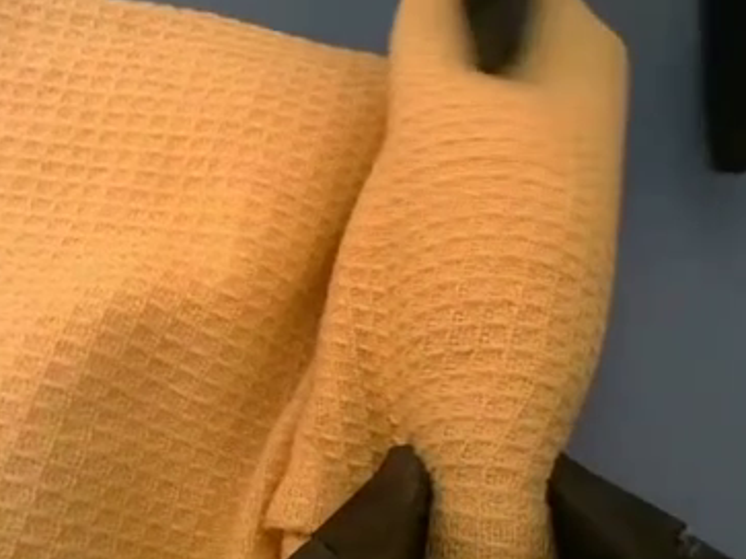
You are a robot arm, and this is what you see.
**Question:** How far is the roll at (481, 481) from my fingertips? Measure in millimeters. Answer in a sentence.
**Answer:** The roll at (481, 481) is located 17 millimeters from the end effector's fingertips.

